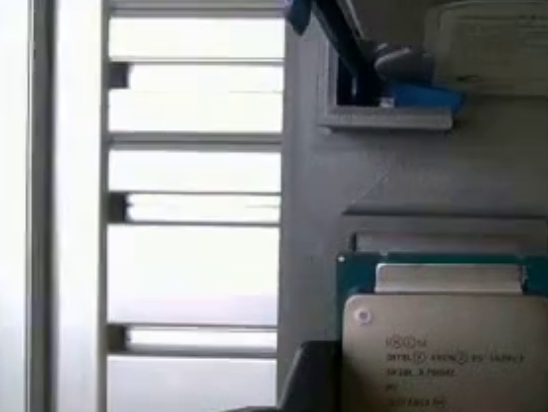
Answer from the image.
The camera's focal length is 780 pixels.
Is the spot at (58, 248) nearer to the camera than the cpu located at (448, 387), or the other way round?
cpu located at (448, 387)
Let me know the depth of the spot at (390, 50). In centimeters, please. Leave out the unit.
14.3
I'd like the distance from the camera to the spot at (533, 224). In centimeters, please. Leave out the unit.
20.2
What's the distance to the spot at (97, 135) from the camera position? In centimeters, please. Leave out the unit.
24.2
